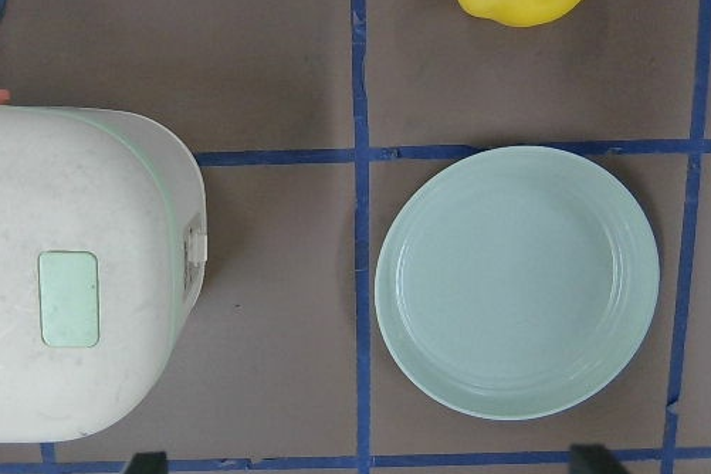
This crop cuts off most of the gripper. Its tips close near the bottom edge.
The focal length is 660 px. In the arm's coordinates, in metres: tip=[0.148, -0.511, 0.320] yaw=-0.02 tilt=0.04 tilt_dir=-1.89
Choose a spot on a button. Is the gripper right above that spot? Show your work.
Button: at (67, 273)
Spot straight below the gripper: (338, 245)
Gap right in the image ≈ -0.124 m
Gap up in the image ≈ 0.022 m (measured parallel to the ground, though from here the point appears below the landing spot)
Image right, in the arm's axes = (cos(yaw), sin(yaw)) = (cos(-0.02), sin(-0.02)) = (1.000, -0.020)
Image up, in the arm's axes = (-sin(yaw), cos(yaw)) = (0.020, 1.000)
Move = gap right · image right + gap up · image up = -0.124 · (1.000, -0.020) + 0.022 · (0.020, 1.000) = (-0.124, 0.024) m
New position = tip + move = (0.148, -0.511) + (-0.124, 0.024) = (0.024, -0.487) m
Length of the move = √((-0.124)² + 0.024²) = 0.126 m
Lined up (within 0.02 m)? 0.126 ≥ 0.02, so no
